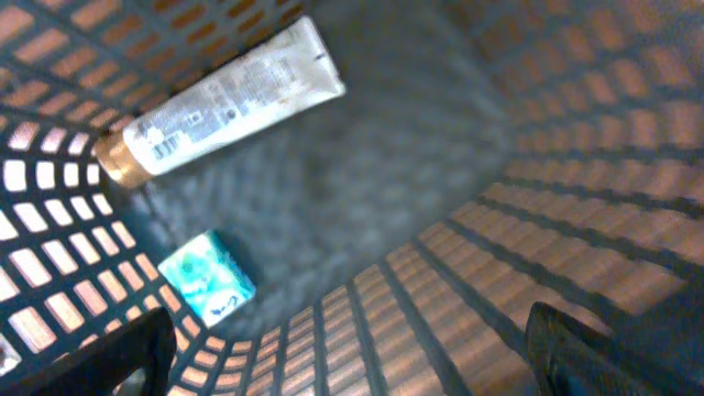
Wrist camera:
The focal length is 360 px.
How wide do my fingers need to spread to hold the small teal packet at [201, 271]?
about 5.2 cm
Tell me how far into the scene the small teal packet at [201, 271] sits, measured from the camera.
about 31.8 cm
